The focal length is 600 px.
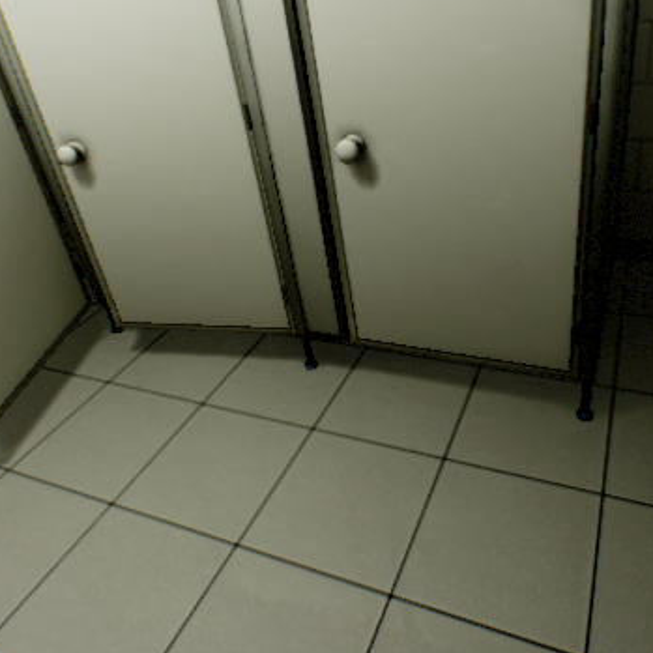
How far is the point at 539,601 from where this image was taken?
5.24 ft

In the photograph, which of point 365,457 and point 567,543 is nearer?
point 567,543

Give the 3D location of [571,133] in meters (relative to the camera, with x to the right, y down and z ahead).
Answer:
(0.67, -0.53, 1.53)

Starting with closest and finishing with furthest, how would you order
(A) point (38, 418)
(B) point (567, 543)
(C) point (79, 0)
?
(B) point (567, 543)
(C) point (79, 0)
(A) point (38, 418)

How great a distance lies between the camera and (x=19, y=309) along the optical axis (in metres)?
2.45

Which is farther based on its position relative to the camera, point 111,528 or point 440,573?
point 111,528

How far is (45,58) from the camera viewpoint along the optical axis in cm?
206

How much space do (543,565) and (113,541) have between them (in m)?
1.30

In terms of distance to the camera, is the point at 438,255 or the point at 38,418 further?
the point at 38,418

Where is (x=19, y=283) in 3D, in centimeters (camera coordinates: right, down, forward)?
(-118, -18, 245)

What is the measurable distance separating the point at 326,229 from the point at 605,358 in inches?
47.8

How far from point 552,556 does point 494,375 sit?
2.57 feet

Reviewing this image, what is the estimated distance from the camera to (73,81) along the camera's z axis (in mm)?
2078

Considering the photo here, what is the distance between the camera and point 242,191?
7.04 feet

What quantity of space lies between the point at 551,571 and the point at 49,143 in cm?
220

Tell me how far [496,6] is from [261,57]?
0.75 m

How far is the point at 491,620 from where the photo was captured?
5.19 feet

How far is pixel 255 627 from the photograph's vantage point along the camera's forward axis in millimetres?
1691

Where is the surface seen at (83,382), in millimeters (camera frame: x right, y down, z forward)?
(-1039, 226, 2736)

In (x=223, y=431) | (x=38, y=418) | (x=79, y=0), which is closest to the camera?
(x=79, y=0)

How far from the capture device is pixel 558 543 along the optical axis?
1.71m

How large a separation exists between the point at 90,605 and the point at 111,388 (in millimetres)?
1013

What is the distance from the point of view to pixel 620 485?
5.99ft
